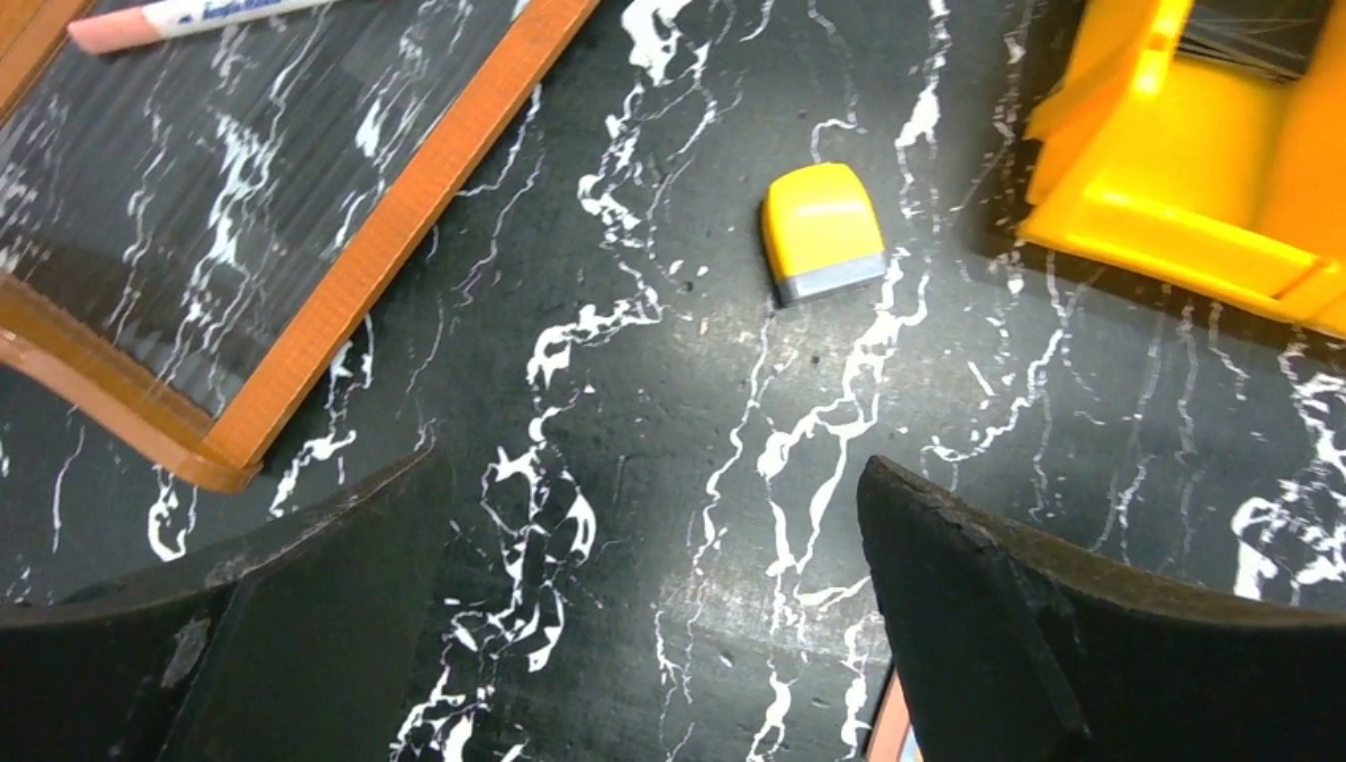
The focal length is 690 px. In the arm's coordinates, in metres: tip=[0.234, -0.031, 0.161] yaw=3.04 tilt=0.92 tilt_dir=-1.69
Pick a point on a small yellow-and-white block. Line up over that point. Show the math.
Small yellow-and-white block: at (822, 232)
Spot straight below the gripper: (644, 444)
Error right in the image ≈ 0.071 m
Error up in the image ≈ 0.088 m
Image right, in the arm's axes = (cos(yaw), sin(yaw)) = (cos(3.04), sin(3.04)) = (-0.995, 0.101)
Image up, in the arm's axes = (-sin(yaw), cos(yaw)) = (-0.101, -0.995)
Move = error right · image right + error up · image up = 0.071 · (-0.995, 0.101) + 0.088 · (-0.101, -0.995) = (-0.080, -0.080) m
Goal = tip + move = (0.234, -0.031) + (-0.080, -0.080) = (0.154, -0.111) m
Length of the move = √((-0.080)² + (-0.080)²) = 0.113 m
Lined up before the move (within 0.02 m)? 0.113 ≥ 0.02, so no
